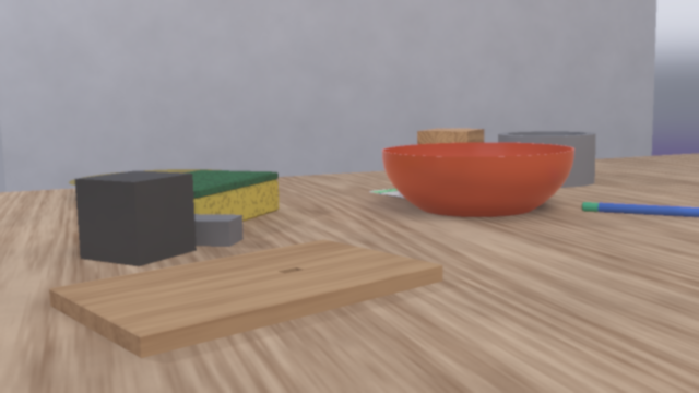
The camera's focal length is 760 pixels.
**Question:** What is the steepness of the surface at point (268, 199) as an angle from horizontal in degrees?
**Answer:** ~90°

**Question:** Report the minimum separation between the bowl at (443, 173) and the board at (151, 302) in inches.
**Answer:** ~5 inches

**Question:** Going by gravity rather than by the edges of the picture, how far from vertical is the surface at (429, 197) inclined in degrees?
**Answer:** ~41°

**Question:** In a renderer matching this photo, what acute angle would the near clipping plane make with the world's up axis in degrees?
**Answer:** ~8°

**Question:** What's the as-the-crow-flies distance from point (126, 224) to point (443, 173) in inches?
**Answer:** ~9 inches

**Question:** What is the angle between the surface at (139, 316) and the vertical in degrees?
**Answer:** ~90°

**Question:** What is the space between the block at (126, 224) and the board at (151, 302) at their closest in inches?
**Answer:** ~2 inches

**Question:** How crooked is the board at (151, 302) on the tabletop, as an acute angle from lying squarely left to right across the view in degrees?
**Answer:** ~40°

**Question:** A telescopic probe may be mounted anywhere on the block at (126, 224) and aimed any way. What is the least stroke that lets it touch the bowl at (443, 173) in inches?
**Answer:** ~7 inches

